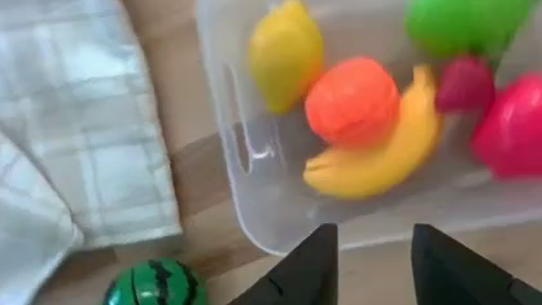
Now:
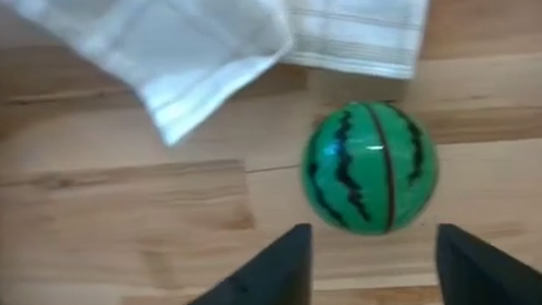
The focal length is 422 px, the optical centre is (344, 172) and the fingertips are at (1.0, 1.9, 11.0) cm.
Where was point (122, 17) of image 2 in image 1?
out of view
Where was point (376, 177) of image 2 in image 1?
out of view
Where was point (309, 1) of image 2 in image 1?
[89, 205]
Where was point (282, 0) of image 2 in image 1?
[63, 211]
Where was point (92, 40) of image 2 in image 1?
out of view
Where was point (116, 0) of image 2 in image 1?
out of view
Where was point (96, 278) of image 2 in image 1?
out of view
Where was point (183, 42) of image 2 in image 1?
[7, 257]
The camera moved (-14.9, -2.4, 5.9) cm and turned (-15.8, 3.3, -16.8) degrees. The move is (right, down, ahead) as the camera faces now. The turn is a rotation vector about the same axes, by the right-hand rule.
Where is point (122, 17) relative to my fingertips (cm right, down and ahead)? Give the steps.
In image 1: out of view, so can't triangulate
Depth ≈ 17.4 cm
Right of the camera ≈ -9.3 cm
Down from the camera ≈ -6.5 cm
Offset = (right, down, depth) − fingertips = (-9.3, -6.5, 17.4) − (1.0, 1.9, 11.0) = (-10.3, -8.4, 6.4) cm
Between the fingers? no
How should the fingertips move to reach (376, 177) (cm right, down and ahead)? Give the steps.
In image 1: out of view, so can't triangulate
Depth ≈ 17.0 cm
Right of the camera = (x − centre x) × depth / focal length = (376 − 344) × 17.0 / 422 = 1.3 cm
Down from the camera = (y − centre y) × depth / focal length = (177 − 172) × 17.0 / 422 = 0.2 cm
Offset = (right, down, depth) − fingertips = (1.3, 0.2, 17.0) − (1.0, 1.9, 11.0) = (0.3, -1.7, 6.0) cm
Between the fingers? no
